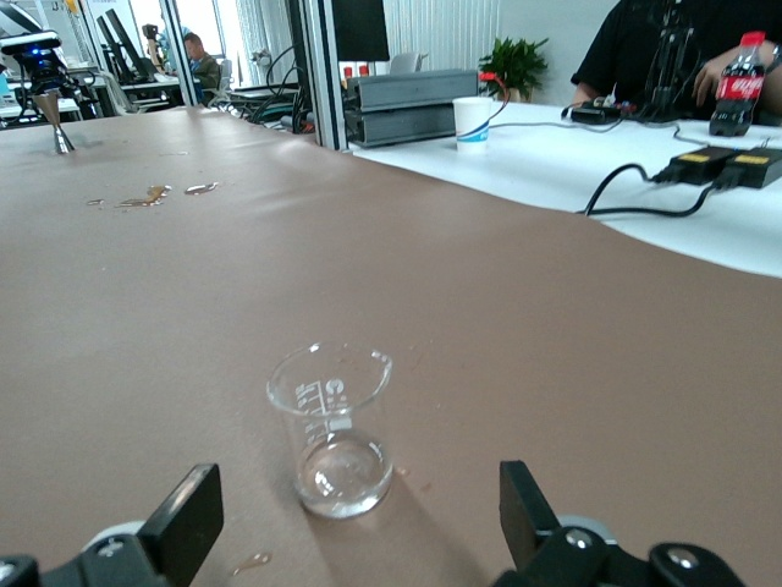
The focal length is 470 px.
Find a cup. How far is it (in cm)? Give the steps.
Location: (471, 110)
Edge pixels: (472, 97), (472, 152)
Apparent size = 152 − 97 = 55 px
True size ≈ 8.9 cm
Distance = focal length × true size ÷ apparent size = 470 × 8.9 ÷ 55 = 76.1 cm
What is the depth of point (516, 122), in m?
1.082
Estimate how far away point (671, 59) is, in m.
0.983
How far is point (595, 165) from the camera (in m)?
0.703
